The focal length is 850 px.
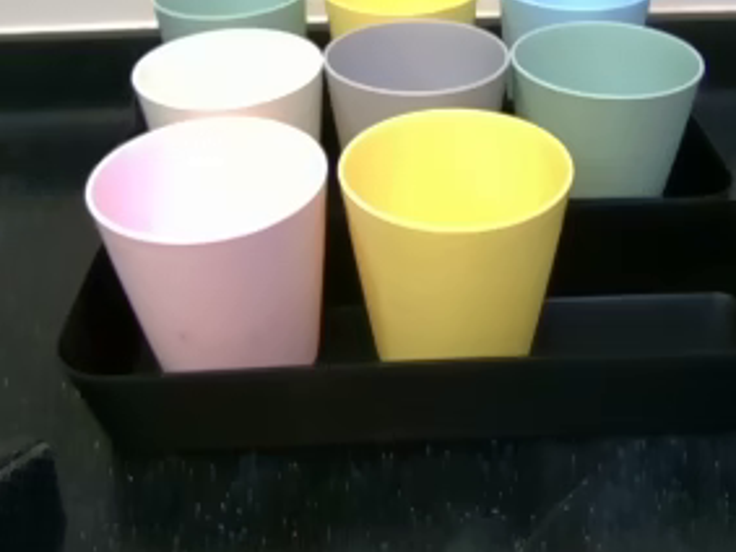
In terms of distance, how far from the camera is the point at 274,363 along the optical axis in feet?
0.926

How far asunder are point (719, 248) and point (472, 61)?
12.6 cm

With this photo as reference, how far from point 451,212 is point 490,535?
112mm

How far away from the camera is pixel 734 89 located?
48.5 centimetres

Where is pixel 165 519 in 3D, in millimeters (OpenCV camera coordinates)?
(-64, 77, 275)

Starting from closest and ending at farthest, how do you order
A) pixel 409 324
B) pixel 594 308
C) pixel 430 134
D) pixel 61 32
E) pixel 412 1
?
pixel 409 324, pixel 430 134, pixel 594 308, pixel 412 1, pixel 61 32

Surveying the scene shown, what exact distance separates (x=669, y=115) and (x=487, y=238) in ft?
0.399

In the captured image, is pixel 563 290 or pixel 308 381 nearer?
pixel 308 381

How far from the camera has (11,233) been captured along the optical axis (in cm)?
40.7

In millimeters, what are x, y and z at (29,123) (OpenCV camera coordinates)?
(-194, -88, 493)

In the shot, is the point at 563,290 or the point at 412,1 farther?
the point at 412,1

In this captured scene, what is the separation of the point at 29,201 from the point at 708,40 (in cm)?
37.9

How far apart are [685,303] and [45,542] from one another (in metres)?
0.291

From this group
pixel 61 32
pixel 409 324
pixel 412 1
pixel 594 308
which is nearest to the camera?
pixel 409 324

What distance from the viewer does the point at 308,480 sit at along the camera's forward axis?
0.932 feet

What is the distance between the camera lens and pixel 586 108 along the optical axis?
310 millimetres

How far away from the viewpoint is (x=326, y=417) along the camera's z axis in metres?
0.280

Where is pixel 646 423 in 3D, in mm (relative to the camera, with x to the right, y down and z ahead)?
(94, 49, 279)

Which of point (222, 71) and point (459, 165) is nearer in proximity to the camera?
point (459, 165)

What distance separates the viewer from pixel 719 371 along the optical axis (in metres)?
0.261

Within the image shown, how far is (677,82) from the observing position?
0.336 meters

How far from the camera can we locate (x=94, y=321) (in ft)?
0.981

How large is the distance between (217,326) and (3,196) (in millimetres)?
226
